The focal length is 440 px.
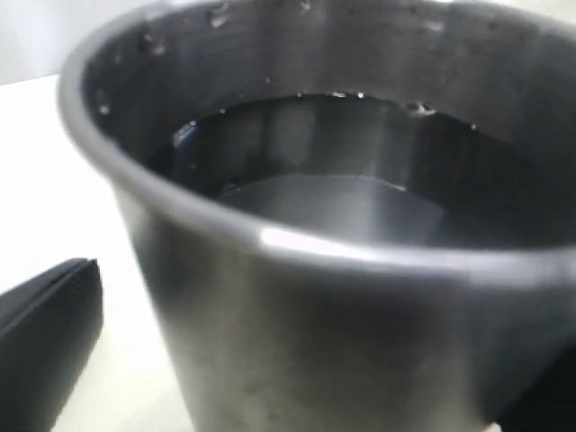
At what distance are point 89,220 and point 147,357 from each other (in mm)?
100

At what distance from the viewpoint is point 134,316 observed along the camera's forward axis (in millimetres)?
200

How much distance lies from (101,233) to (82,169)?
0.068m

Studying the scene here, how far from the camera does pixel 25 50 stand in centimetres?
38.6

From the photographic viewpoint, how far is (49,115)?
346 mm

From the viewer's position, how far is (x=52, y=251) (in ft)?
0.755

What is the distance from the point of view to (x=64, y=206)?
25.9 cm

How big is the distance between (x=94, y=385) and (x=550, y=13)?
0.705 metres

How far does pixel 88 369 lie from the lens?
0.179m

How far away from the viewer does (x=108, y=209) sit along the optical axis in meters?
0.259

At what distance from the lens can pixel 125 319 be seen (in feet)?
0.653

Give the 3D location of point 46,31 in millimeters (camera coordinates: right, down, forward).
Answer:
(-208, -143, 388)

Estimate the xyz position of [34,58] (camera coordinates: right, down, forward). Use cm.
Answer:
(-22.1, -12.1, 39.3)

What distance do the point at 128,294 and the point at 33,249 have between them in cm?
6.3

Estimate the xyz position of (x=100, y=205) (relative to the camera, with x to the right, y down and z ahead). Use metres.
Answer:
(-0.109, 0.006, 0.261)

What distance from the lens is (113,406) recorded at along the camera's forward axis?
0.168 m

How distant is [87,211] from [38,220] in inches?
1.00

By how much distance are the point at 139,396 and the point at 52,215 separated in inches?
5.10
